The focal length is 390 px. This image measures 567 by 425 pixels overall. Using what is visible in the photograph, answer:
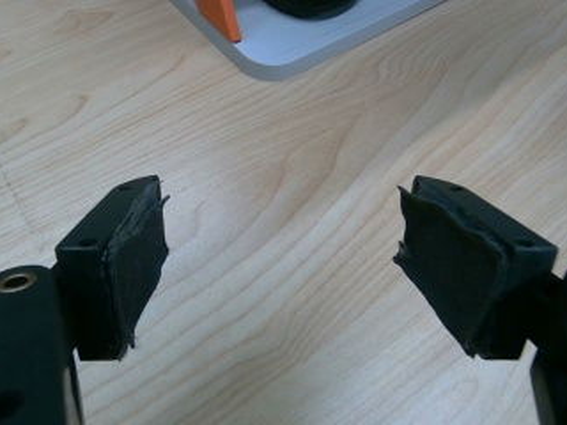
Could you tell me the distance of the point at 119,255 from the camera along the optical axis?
74mm

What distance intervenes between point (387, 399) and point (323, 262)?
6.1cm

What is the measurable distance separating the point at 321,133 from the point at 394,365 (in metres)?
0.12

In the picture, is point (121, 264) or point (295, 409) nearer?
point (121, 264)

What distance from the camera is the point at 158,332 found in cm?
15.3

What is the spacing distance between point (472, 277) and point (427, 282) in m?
0.02

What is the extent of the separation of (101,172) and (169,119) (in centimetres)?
4.8

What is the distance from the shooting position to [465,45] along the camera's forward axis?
0.913 ft

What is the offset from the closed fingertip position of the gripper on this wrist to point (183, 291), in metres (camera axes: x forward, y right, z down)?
(0.055, -0.041, 0.038)

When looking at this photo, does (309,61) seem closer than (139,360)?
No

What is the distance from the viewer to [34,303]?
6.3 centimetres

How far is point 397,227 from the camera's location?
19.5 centimetres

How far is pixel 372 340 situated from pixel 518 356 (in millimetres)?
85

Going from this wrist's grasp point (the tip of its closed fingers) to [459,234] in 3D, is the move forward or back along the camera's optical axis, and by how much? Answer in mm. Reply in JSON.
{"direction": "back", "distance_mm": 22}

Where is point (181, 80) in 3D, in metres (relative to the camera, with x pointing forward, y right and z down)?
(0.225, -0.061, -0.079)

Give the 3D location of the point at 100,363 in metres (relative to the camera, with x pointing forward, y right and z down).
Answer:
(0.144, -0.071, 0.059)

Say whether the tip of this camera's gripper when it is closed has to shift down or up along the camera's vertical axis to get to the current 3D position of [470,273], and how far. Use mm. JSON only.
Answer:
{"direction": "down", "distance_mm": 17}

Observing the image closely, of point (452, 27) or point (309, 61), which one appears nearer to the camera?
point (309, 61)

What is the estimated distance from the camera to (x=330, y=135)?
21.9 centimetres

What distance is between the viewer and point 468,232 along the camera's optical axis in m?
0.08

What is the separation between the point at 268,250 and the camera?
17.8 cm

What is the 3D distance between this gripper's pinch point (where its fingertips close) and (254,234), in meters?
0.08

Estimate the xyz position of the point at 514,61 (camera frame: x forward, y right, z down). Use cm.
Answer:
(27.6, 16.0, -10.5)

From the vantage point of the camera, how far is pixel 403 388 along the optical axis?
0.513ft

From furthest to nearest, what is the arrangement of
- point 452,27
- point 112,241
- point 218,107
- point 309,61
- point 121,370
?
1. point 452,27
2. point 309,61
3. point 218,107
4. point 121,370
5. point 112,241

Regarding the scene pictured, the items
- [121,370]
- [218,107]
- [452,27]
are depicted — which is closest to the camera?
[121,370]

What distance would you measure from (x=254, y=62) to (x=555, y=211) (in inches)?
7.28
